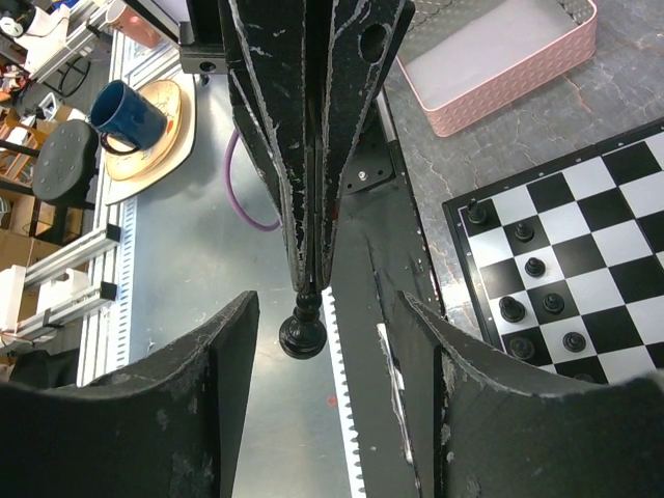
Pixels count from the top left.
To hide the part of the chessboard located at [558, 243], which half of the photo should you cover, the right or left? right
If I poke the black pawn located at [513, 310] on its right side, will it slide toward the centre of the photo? yes
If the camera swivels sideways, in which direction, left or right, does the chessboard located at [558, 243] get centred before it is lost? right
